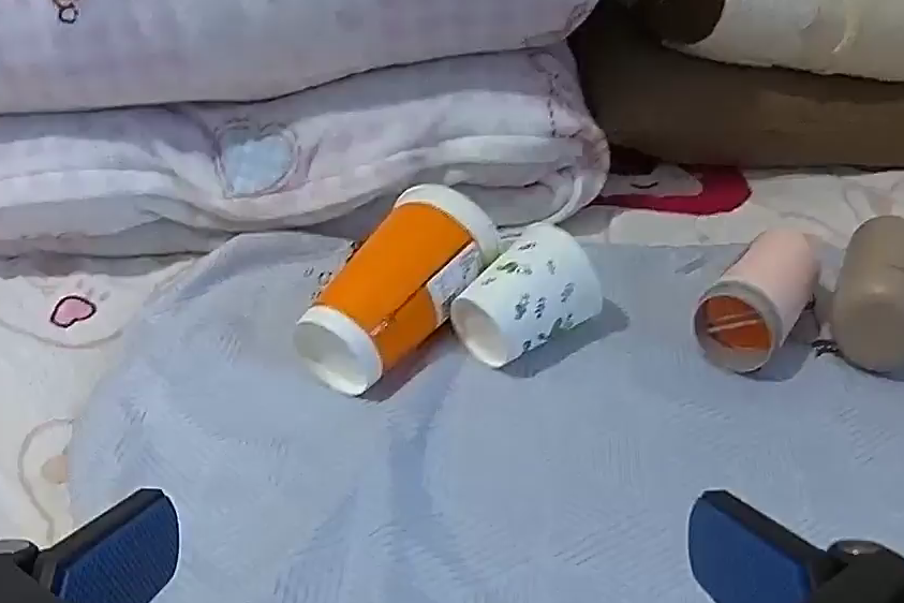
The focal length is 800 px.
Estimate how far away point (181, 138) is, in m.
0.60
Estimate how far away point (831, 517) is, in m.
0.41
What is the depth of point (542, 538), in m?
0.41
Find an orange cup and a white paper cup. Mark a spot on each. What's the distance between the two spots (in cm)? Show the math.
Orange cup: pixel (388, 299), depth ≈ 48.4 cm
White paper cup: pixel (543, 284), depth ≈ 49.8 cm
Difference across the image ≈ 9.6 cm
Depth difference = 49.8 - 48.4 = 1.4 cm
Distance = sqrt(difference across the image^2 + depth difference^2) = sqrt(9.6^2 + 1.4^2) = 9.7 cm
